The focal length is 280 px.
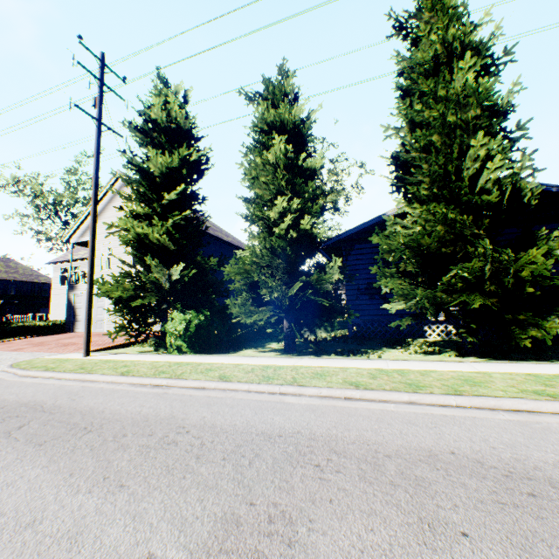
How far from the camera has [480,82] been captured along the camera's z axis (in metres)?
7.77

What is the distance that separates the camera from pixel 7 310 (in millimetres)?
46375

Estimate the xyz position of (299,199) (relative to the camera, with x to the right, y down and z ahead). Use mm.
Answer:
(696, -2830, 9898)

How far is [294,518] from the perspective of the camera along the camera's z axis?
6.20 ft

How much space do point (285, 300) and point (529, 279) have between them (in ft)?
20.9

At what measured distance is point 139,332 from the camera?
10.8m

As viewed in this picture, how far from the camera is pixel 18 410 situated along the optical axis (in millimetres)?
4422

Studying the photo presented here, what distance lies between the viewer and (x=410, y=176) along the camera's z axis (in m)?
9.16

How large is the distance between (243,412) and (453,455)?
2575 millimetres

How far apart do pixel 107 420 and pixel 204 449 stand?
6.04 feet

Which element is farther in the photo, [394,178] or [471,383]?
[394,178]

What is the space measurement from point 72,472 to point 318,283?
7.42 meters

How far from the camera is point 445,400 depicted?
4.07 m

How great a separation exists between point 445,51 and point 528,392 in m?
9.35

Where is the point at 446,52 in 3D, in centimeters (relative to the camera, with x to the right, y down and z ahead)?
(492, -666, 822)

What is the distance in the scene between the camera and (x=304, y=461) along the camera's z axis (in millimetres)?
2621

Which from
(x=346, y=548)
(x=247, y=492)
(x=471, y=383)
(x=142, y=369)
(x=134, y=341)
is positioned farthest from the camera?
(x=134, y=341)

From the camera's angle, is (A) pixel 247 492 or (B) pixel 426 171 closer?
(A) pixel 247 492

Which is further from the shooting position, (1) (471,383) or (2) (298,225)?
(2) (298,225)

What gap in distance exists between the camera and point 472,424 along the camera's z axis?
3.38 m

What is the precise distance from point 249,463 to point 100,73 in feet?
48.3

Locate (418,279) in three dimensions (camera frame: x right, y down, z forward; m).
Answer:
(4.13, -0.01, 8.28)

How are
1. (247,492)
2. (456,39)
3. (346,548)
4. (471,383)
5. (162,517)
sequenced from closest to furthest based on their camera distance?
(346,548), (162,517), (247,492), (471,383), (456,39)
